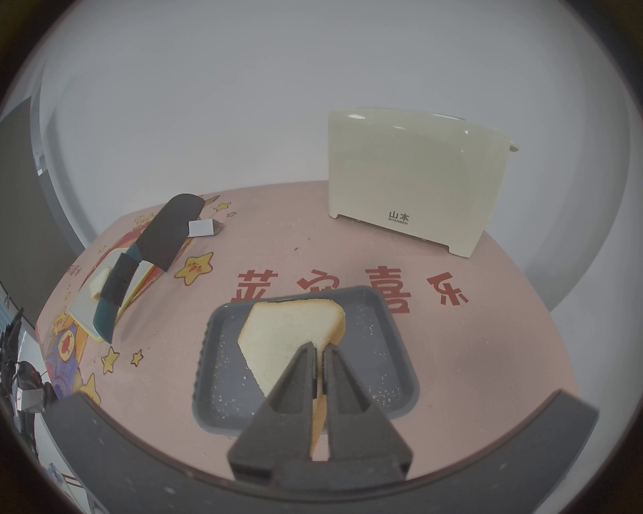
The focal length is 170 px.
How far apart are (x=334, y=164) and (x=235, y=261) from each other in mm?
186

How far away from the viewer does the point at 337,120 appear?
18.0 cm

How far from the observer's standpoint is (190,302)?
168 mm

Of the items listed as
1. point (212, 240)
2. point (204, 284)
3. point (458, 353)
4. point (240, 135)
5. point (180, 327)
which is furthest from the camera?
point (240, 135)

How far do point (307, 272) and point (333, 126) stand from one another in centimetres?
18.4

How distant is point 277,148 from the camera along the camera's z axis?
37.6 cm

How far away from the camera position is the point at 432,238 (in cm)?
20.1

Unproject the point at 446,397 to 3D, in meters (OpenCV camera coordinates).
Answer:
(0.093, 0.103, 0.088)

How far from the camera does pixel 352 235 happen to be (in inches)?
9.47

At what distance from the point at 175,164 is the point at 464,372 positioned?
28.18 inches

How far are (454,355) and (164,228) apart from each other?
0.386 meters

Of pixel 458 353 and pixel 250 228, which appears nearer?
pixel 458 353

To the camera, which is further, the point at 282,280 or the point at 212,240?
the point at 212,240

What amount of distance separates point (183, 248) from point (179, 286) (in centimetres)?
9.7

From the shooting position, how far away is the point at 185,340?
0.438 ft

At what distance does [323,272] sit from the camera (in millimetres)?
192

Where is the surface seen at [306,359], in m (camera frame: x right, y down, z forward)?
(-0.006, 0.049, 0.077)

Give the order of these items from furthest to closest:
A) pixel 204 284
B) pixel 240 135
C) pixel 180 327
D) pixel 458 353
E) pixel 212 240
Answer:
pixel 240 135 → pixel 212 240 → pixel 204 284 → pixel 180 327 → pixel 458 353

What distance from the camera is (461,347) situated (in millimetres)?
113

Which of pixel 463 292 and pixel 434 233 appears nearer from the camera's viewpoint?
pixel 463 292

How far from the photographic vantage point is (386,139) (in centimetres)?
16.3

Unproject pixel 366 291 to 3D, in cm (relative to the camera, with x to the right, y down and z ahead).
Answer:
(4.3, 3.1, 15.3)

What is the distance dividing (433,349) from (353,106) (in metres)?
0.454
